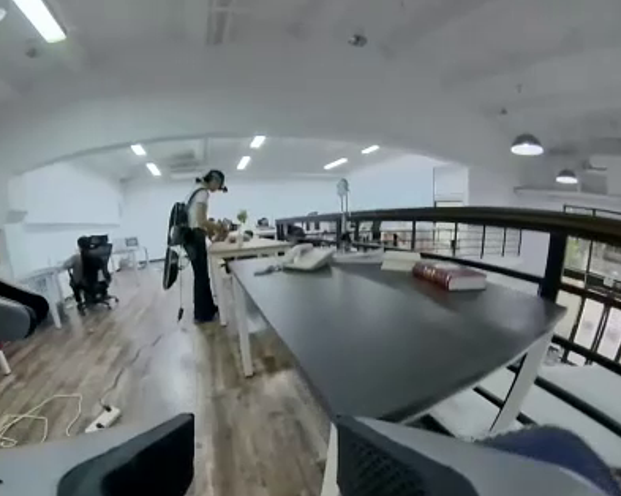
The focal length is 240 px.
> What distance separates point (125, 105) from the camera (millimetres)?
I'd estimate 2281 millimetres.
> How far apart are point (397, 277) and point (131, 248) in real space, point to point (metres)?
About 5.051 metres.
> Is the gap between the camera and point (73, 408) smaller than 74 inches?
Yes
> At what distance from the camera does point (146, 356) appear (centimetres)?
Close to 148.3 centimetres.
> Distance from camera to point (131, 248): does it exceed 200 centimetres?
Yes
